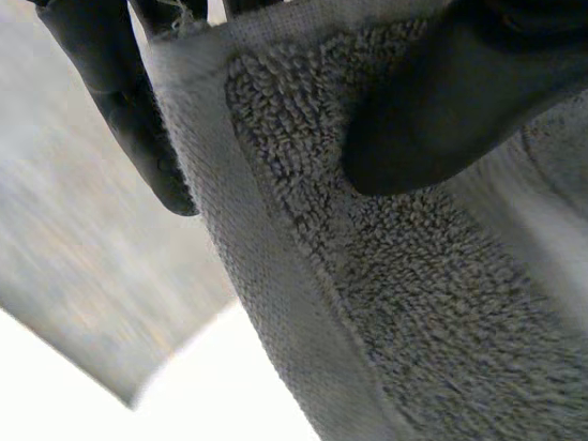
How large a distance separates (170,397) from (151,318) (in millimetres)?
111

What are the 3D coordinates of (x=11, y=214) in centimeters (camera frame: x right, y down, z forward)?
(-33.6, -0.7, 50.7)

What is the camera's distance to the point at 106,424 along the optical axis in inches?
20.62

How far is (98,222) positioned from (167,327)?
17.0cm

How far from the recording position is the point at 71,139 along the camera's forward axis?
1.657 ft

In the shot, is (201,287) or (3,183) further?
(201,287)

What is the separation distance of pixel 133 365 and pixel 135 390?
37mm

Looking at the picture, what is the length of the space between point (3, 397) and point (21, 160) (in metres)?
0.274

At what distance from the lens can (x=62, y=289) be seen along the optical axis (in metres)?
0.540

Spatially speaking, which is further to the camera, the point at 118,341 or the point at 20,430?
the point at 118,341

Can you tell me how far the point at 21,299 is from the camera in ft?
1.739

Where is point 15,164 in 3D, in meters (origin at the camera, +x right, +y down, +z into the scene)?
(-0.325, -0.066, 0.496)

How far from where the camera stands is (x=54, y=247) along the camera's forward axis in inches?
20.74

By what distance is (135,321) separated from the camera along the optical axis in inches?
22.57

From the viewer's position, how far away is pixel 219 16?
1.688ft

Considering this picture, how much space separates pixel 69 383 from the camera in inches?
20.94

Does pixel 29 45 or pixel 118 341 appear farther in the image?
pixel 118 341
